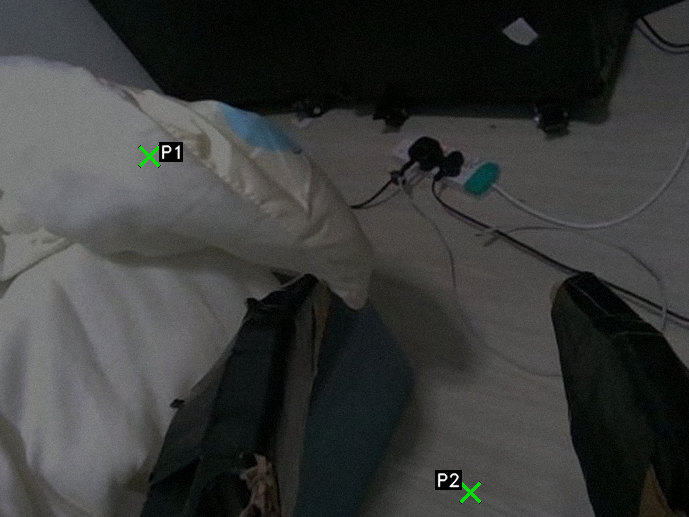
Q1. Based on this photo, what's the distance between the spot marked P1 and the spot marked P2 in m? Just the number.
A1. 0.474

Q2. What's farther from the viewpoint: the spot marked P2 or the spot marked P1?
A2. spot marked P2

